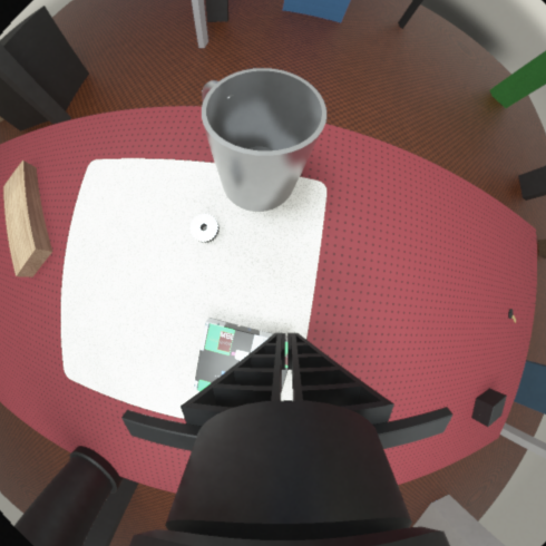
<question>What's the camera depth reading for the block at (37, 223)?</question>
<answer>Around 18.5 cm.</answer>
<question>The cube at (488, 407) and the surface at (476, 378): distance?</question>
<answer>Around 6.2 cm.</answer>
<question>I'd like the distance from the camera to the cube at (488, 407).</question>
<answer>Around 21.6 cm.</answer>
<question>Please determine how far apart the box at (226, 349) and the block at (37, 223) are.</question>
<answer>Around 29.6 cm.</answer>
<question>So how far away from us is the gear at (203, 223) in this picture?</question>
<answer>Around 20.9 cm.</answer>
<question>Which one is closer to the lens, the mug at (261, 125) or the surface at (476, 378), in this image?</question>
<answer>The mug at (261, 125).</answer>
